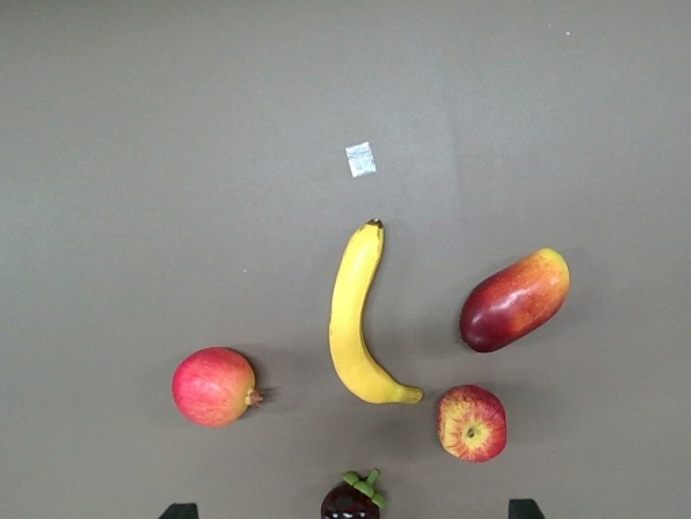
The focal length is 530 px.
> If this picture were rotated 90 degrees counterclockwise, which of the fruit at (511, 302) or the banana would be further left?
the fruit
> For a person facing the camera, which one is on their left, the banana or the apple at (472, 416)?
the apple
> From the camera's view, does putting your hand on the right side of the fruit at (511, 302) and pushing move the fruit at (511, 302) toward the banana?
yes
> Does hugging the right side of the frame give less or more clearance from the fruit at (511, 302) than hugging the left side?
less
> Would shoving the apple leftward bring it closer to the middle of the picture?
yes
